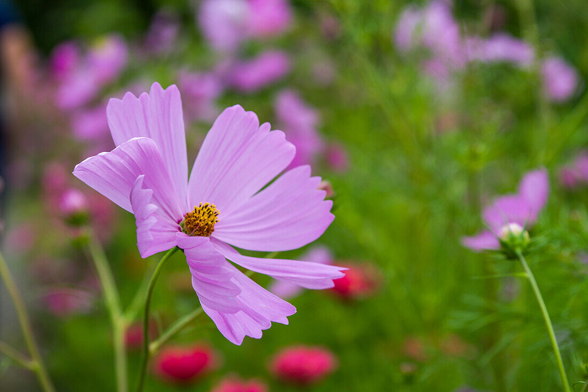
open gripper how much for the flower disc florets near (200, 221)? (in cm)
=> 1
How far is the thin stalk near (146, 317) from where the picture was taken? (in cm)
=> 20
